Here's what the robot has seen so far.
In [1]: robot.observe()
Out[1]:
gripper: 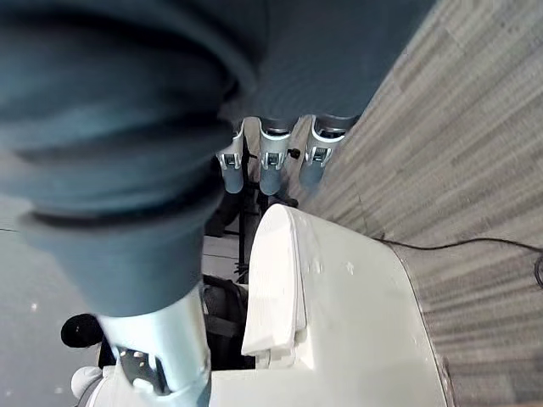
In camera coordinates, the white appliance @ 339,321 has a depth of 54.0 centimetres.
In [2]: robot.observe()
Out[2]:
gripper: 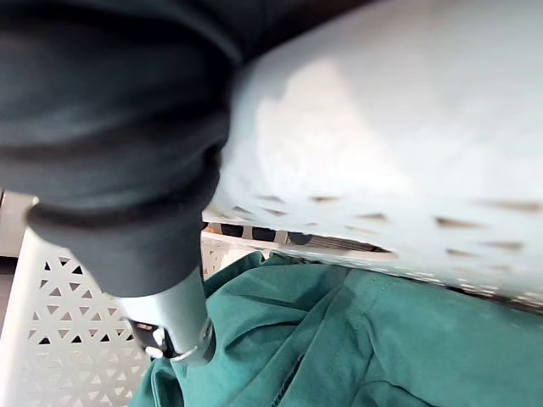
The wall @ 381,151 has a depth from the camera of 4.4 centimetres.
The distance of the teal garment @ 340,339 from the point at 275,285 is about 4.7 centimetres.
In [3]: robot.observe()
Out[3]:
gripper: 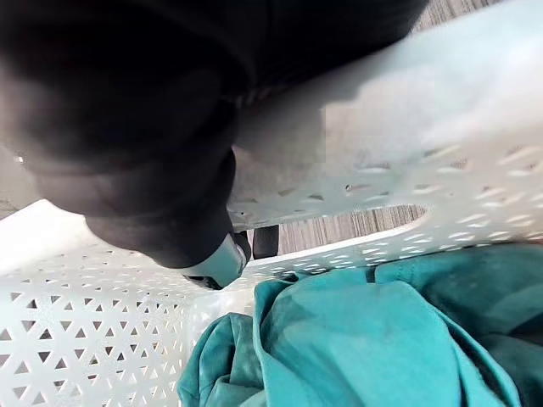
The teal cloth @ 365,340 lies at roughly 12.4 centimetres from the camera.
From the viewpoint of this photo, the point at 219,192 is 6.7 centimetres away.
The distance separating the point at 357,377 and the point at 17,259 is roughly 17.5 centimetres.
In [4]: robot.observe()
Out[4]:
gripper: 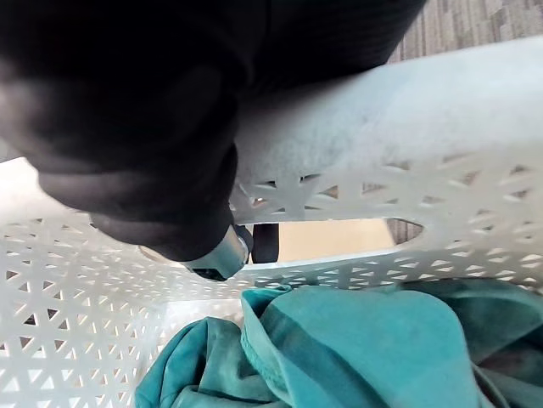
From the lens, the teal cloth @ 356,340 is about 11.7 centimetres away.
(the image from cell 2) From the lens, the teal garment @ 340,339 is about 12.9 centimetres away.
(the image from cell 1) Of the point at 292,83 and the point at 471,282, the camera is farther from the point at 471,282.
